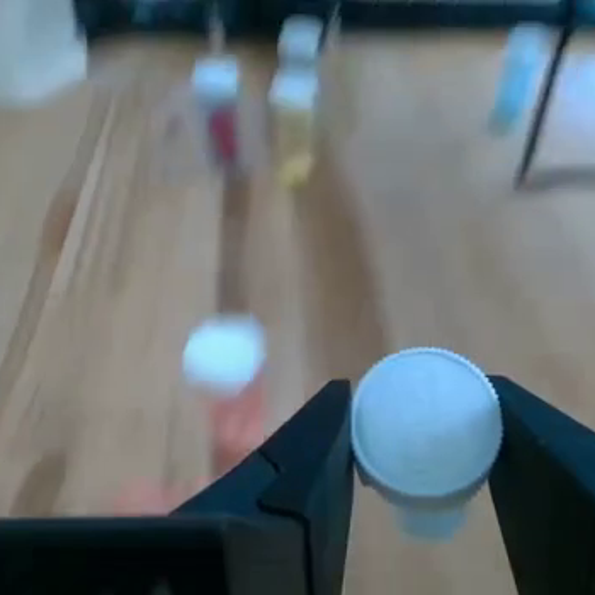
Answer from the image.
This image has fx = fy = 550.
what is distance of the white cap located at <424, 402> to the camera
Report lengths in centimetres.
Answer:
Around 9.2 cm.
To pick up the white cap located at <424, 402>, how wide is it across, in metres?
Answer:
Looks like 0.024 m.
